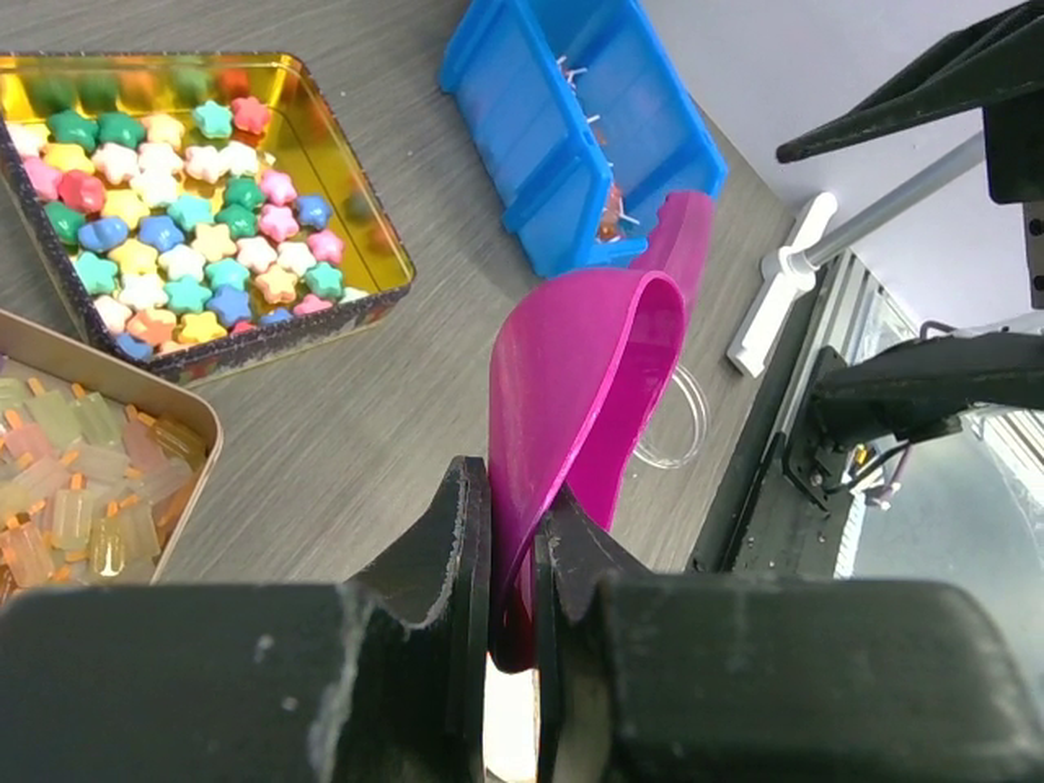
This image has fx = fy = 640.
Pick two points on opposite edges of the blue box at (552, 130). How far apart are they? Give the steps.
Real span ≈ 17.5 cm
Edge pixels: (486, 166), (672, 68)
Span in the image = √((672 - 486)² + (166 - 68)²) = 210 px
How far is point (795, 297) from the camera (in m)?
0.697
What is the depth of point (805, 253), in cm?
68.5
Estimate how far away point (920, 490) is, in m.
0.732
